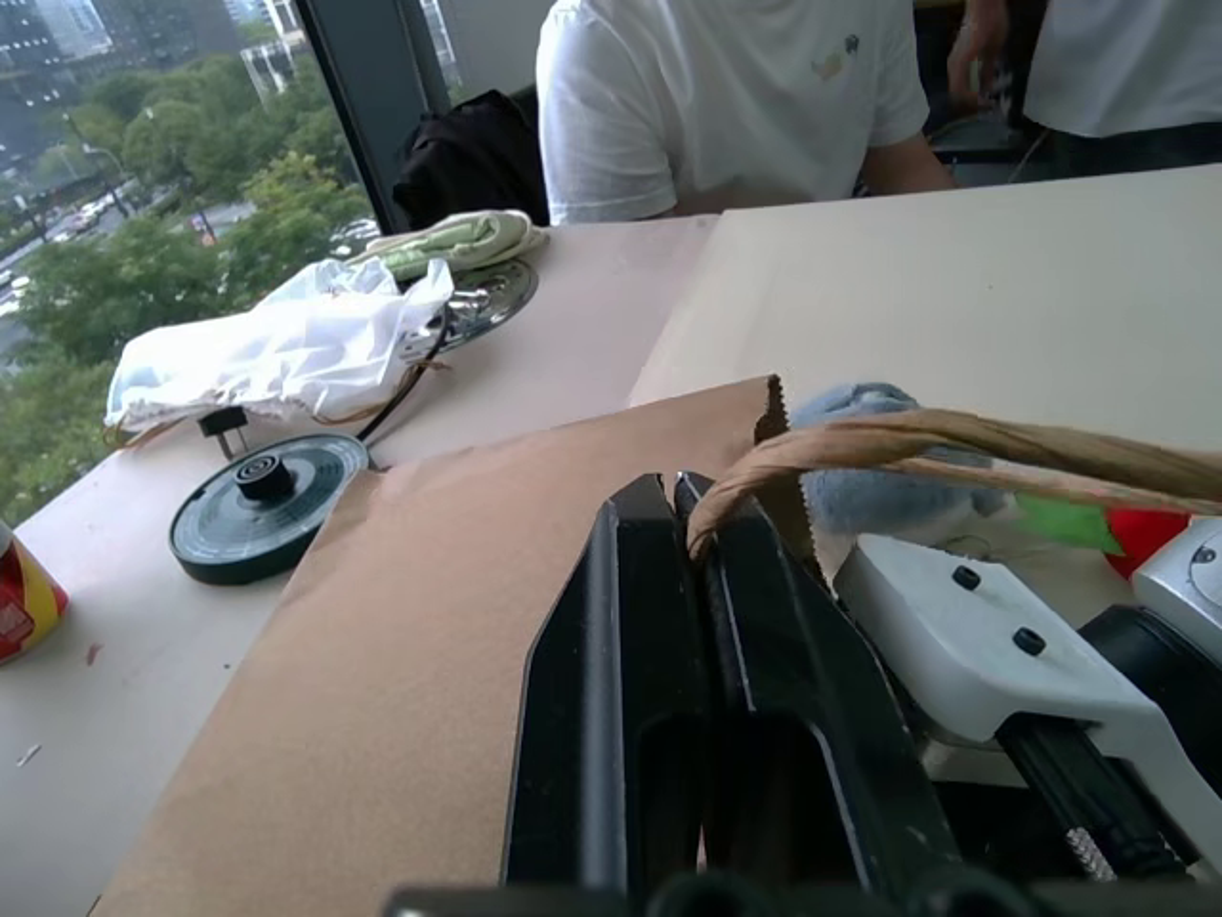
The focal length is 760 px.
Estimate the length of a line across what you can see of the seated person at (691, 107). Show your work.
Physical size ≈ 43.5 cm
Edges: (540, 113), (925, 98)
Size in the image = √((925 − 540)² + (113 − 98)²) = 385 px
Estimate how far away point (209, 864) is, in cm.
12.4
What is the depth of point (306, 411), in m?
0.482
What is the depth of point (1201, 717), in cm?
14.3
